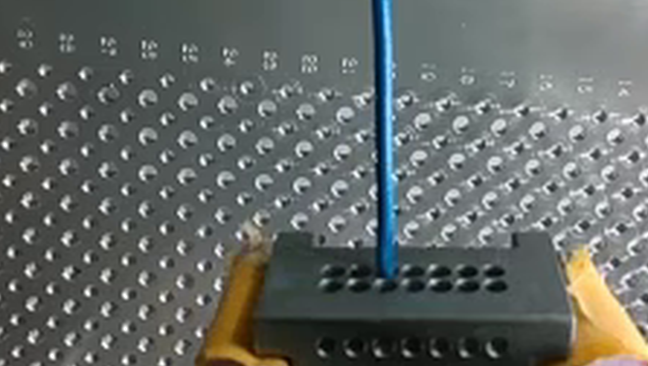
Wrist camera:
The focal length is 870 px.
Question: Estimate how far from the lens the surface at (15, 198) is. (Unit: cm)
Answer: It's 47.3 centimeters away.

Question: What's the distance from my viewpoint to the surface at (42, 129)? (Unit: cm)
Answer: Looks like 45.9 centimeters.

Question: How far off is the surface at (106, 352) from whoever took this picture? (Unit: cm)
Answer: I'd estimate 50.0 centimeters.

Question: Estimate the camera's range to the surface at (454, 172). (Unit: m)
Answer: Around 0.451 meters.

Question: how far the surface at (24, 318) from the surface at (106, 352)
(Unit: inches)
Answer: My estimate is 1.9 inches.

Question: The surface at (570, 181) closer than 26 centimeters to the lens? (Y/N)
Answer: N.

